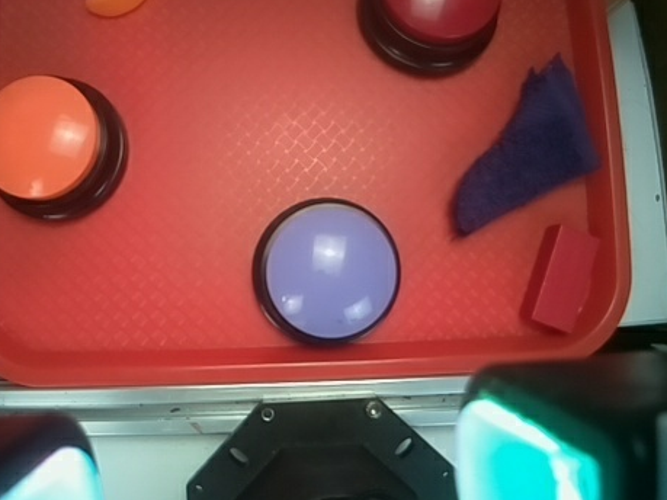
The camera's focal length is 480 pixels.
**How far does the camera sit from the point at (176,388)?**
10.6 in

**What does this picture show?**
A red tray seen from above holds orange, red and light purple dome buttons with black bases, along with a dark blue cloth and a red block.

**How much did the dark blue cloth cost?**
I can't tell from the photo.

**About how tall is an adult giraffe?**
About 5 metres.

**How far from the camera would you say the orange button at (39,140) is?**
9.6 in

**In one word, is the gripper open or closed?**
Open

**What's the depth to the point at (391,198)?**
11.7 in

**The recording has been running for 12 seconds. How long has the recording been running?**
It has been running for 12 seconds.

